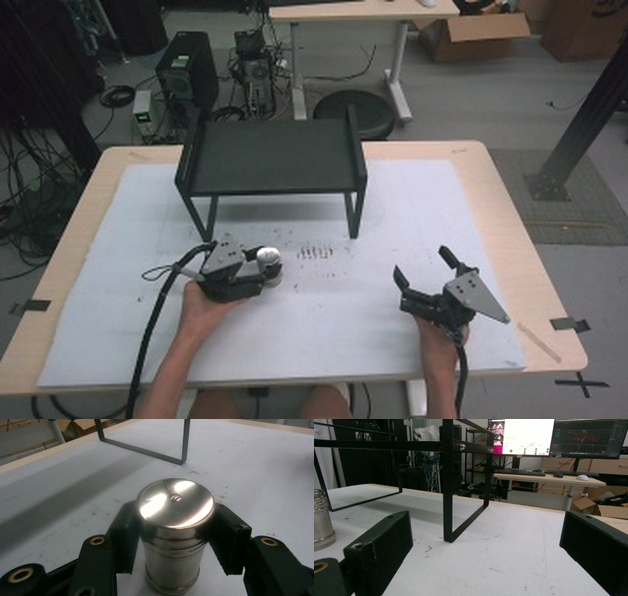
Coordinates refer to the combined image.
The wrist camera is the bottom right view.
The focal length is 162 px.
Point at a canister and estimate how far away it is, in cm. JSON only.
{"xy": [321, 519], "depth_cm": 22.1}
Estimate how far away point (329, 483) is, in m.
1.367
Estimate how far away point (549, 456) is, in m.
1.470
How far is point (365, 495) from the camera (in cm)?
48.2
